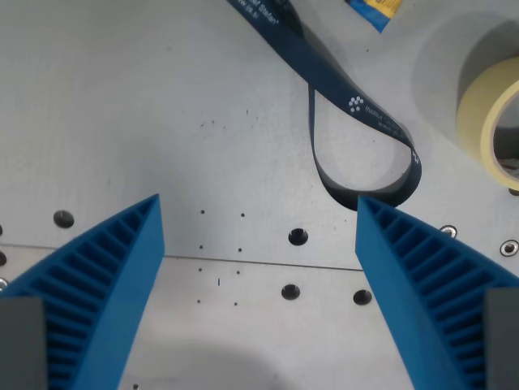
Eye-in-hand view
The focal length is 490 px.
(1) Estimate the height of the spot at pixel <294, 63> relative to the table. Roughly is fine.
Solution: 17 mm.
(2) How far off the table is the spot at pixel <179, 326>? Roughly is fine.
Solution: 0 mm.
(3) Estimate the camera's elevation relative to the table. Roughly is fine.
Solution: 393 mm.
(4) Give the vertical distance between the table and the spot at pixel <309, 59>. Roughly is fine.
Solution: 18 mm.
